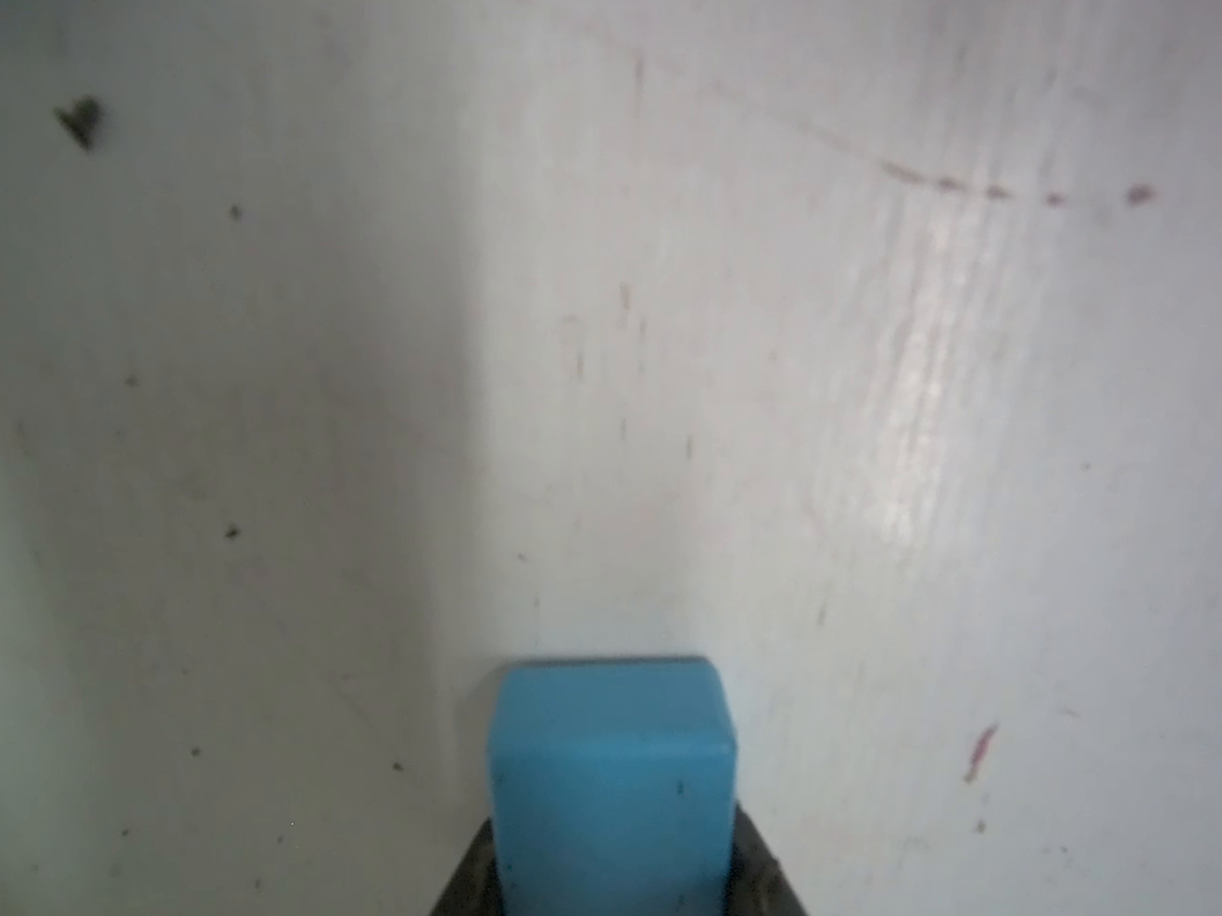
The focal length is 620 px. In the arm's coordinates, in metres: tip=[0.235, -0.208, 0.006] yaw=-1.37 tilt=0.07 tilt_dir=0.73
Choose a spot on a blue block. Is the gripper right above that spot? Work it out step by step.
Blue block: pixel (609, 737)
Where the gripper would land: (621, 844)
Offset right in the picture: about -0.001 m
Offset up in the picture: about 0.032 m
Picture right, in the arm's axes = (cos(yaw), sin(yaw)) = (cos(-1.37), sin(-1.37)) = (0.199, -0.980)
Picture up, in the arm's axes = (-sin(yaw), cos(yaw)) = (0.980, 0.199)
Move = offset right * picture right + offset up * picture up = -0.001 * (0.199, -0.980) + 0.032 * (0.980, 0.199) = (0.031, 0.007) m
New position = tip + move = (0.235, -0.208) + (0.031, 0.007) = (0.266, -0.201) m
Distance to move = sqrt(0.031^2 + 0.007^2) = 0.032 m
Lined up (within 0.02 m)? 0.032 >= 0.02, so no
